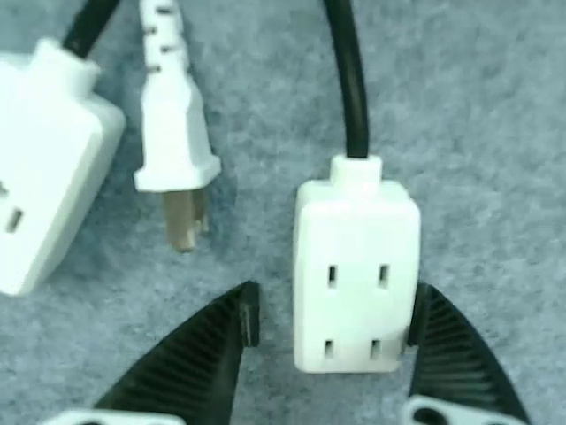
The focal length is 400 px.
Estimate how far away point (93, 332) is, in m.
0.127
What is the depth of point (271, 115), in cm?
10.1
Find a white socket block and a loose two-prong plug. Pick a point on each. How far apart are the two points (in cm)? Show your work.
White socket block: pixel (355, 257), depth ≈ 9.3 cm
Loose two-prong plug: pixel (176, 146), depth ≈ 8.4 cm
Difference across the image ≈ 4.6 cm
Depth difference = 9.3 − 8.4 = 0.9 cm
Distance = √(difference across the image² + depth difference²) = √(4.6² + 0.9²) = 4.7 cm
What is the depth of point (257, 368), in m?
0.135
